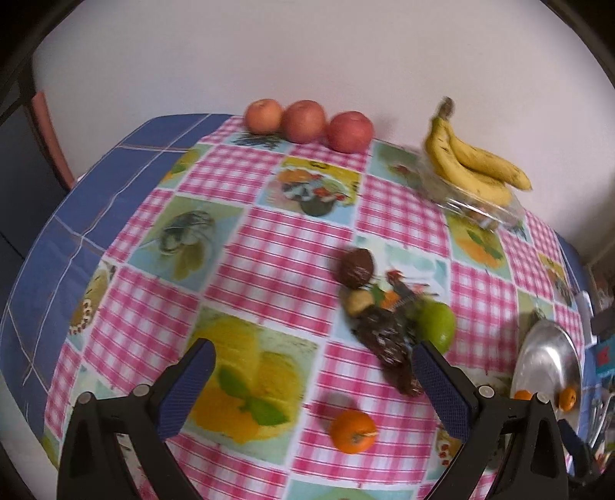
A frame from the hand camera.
<question>Is the distance from the camera to the surface at 270,336 smaller than the distance from the camera to the surface at 487,216? (yes/no)</question>
<answer>Yes</answer>
<question>Report the point-to-point distance between the surface at 272,465 and the surface at 485,293. Answer in centimeters.</question>
<answer>29.2 cm</answer>
<question>Quick one: the surface at 485,293 or the surface at 272,465, which is farther out from the camera?</question>
<answer>The surface at 485,293</answer>
